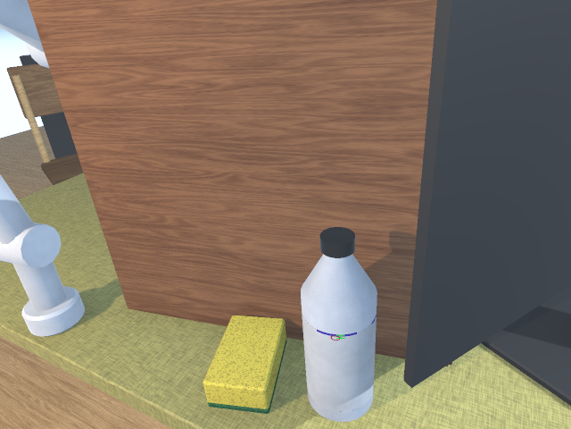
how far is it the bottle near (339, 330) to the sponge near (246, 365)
13.4 cm
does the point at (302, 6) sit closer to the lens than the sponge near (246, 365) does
yes
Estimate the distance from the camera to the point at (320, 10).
32.2 cm
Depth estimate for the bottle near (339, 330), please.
34.5 cm
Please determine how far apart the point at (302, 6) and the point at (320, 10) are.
1.5 cm
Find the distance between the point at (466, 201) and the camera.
23.4 cm
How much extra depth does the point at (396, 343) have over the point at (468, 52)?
26.7 cm
